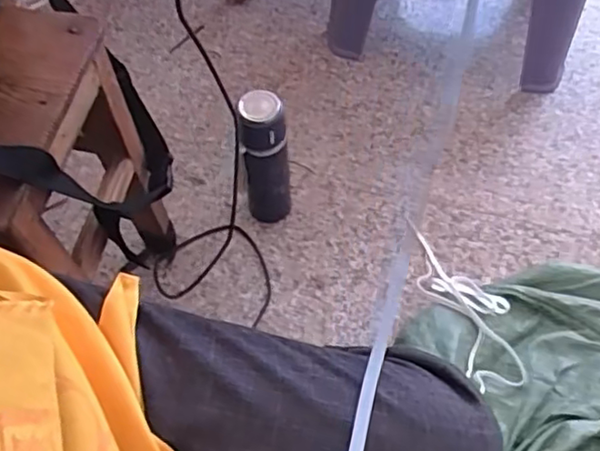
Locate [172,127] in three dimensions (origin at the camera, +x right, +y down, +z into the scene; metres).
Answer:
(-0.210, -0.161, 1.040)

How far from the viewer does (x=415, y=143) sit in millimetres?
1022

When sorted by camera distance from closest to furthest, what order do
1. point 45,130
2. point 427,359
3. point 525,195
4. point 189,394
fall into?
point 189,394 < point 427,359 < point 45,130 < point 525,195

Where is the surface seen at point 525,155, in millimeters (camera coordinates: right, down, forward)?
(361, -111, 1008)

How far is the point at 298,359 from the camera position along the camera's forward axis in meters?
0.419

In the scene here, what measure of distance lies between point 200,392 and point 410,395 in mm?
133

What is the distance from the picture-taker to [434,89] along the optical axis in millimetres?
1073

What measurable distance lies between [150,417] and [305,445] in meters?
0.098

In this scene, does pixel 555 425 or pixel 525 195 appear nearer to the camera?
pixel 555 425

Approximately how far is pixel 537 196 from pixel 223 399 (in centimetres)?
73.3

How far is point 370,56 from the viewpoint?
3.615 ft

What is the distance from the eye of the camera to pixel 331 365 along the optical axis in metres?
0.418

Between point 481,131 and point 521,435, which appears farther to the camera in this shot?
point 481,131

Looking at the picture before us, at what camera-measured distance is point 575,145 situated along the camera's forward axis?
40.14 inches

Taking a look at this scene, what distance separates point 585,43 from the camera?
3.672 feet

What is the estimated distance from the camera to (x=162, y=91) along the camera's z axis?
3.522 feet

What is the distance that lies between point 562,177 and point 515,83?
19.0cm

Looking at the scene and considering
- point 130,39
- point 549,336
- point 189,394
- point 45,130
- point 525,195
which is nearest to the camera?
point 189,394

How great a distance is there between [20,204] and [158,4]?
2.551 ft

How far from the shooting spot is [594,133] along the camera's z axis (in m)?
1.028

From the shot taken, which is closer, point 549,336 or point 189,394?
point 189,394

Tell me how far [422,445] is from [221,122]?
0.756 metres

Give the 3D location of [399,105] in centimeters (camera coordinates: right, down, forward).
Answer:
(16.7, -20.2, 105.7)
